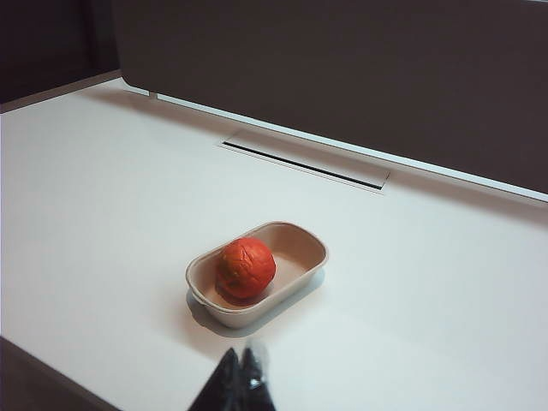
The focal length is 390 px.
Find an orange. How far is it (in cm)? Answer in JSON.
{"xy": [246, 268], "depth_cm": 46.1}
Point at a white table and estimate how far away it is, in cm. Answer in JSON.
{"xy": [104, 215], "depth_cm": 63.2}
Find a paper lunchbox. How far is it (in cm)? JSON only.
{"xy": [301, 241], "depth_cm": 56.0}
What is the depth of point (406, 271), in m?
0.572
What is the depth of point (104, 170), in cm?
74.8
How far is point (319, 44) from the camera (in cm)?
78.9
